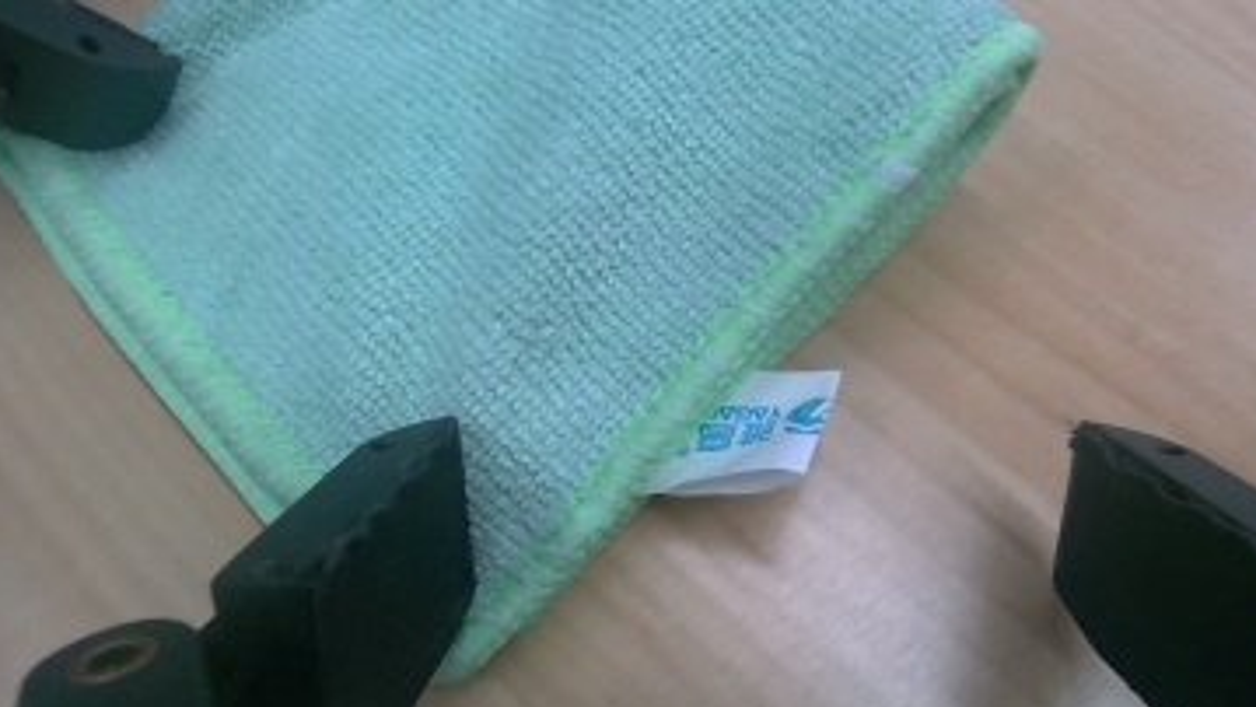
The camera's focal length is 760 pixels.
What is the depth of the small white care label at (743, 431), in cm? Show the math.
Actual size: about 1.3 cm
Edges: (743, 383), (743, 491)
Size in pixels = 491 - 383 = 108 px
Depth = focal length * actual size / size in pixels = 760 * 1.3 / 108 = 9.1 cm
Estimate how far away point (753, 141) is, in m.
0.094
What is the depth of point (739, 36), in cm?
9.5
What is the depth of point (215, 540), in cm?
10.7
